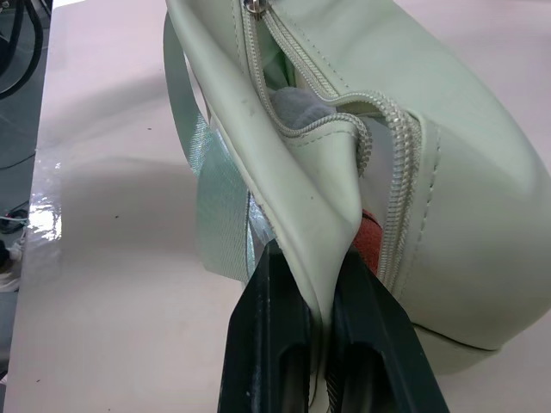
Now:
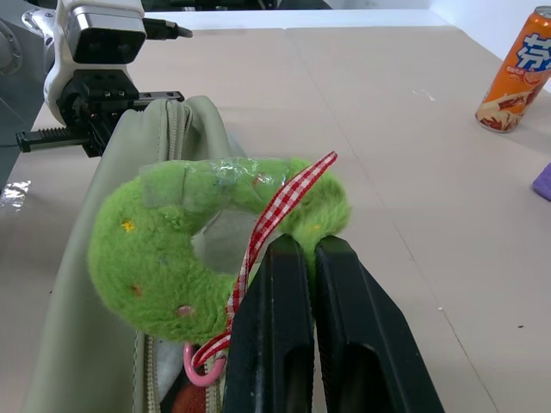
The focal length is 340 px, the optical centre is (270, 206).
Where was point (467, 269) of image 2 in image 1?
[507, 106]
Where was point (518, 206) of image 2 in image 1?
[542, 49]
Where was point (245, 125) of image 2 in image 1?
hidden
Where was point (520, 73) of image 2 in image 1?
out of view
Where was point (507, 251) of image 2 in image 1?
[542, 85]
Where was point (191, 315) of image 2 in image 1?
moved
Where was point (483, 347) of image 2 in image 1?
[543, 160]
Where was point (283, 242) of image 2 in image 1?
on the gripper
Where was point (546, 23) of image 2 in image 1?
out of view
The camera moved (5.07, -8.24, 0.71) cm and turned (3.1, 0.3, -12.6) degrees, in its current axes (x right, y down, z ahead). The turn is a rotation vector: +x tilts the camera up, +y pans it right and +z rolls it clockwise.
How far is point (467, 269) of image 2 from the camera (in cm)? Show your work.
Same point in image 1: (507, 106)
Lens distortion: small
With the camera's turn undone = (507, 106) rotated by (-3.1, -0.3, 12.6) degrees = (516, 179)
Disparity in y = 179 − 269 = -90 px
Pixels from centre = 179 − 206 = -27 px
Depth = (focal length × move down − pixels from centre × move ahead) ÷ disparity = (340 × (-8.24) − (-27) × 0.71) ÷ (-90) = (-2801.6 − (-19.17)) ÷ (-90) = -2782.43 ÷ (-90) = 30.9 cm
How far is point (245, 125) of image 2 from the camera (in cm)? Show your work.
Same point in image 1: hidden, so can't triangulate
Depth by eye ≈ 43.6 cm
